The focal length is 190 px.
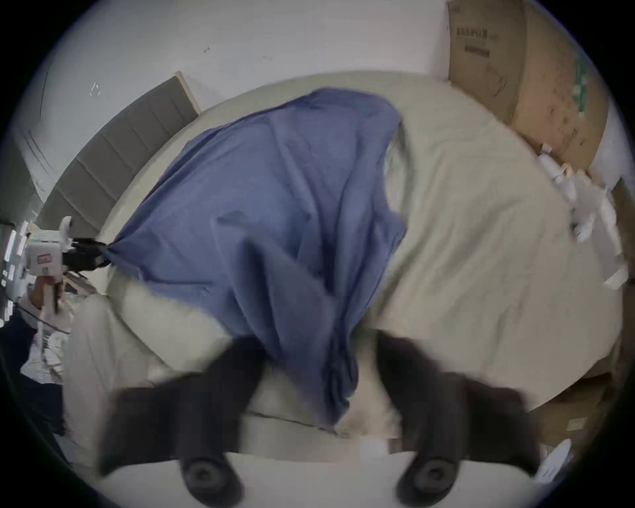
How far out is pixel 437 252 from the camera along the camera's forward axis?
6.79 inches

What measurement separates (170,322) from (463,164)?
0.500 m

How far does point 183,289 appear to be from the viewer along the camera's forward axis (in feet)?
0.513

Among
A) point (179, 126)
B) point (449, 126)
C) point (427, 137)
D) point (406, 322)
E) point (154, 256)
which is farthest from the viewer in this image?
point (179, 126)

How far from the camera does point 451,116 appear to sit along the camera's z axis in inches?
14.13

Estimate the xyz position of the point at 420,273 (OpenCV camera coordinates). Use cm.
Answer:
(9.9, 1.9, 16.4)

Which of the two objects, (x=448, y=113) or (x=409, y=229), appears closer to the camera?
(x=409, y=229)

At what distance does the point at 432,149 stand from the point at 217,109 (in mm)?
979

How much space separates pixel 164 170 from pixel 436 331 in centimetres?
67.2

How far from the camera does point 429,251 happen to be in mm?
174

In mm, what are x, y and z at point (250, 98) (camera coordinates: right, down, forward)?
(-316, -735, 645)

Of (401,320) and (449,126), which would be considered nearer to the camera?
(401,320)

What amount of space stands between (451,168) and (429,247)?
0.179 meters

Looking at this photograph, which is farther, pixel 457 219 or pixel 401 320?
pixel 457 219

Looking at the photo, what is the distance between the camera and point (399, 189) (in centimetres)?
21.8

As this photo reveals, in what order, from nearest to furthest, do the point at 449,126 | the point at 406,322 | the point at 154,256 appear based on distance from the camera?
the point at 406,322
the point at 154,256
the point at 449,126

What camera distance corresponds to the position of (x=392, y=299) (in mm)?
155

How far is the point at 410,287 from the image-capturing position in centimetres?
15.9

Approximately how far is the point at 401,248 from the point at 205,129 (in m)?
0.725

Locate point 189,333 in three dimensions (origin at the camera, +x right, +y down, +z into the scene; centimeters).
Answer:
(-13.7, 8.5, 15.9)

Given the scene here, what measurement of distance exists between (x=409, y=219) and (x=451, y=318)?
11.6 cm

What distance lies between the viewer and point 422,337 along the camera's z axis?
0.138m

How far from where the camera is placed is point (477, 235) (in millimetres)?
176
